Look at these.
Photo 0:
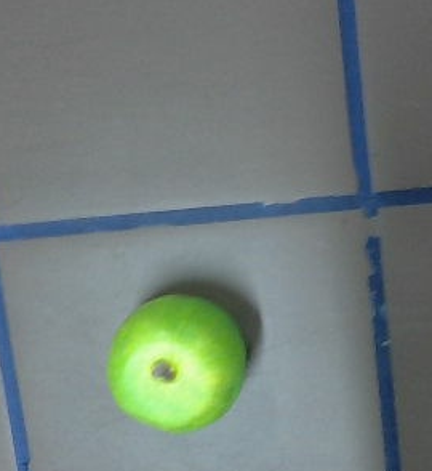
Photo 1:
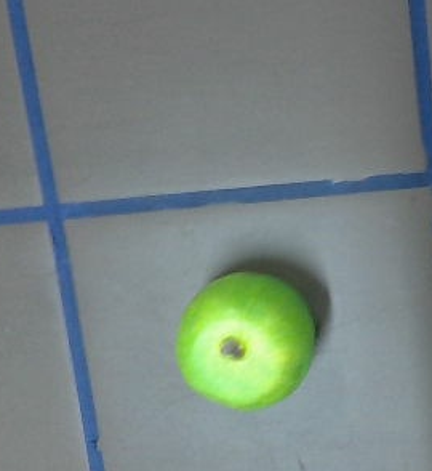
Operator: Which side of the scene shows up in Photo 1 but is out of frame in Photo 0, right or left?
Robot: left
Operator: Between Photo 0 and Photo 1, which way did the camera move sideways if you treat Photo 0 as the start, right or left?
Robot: left
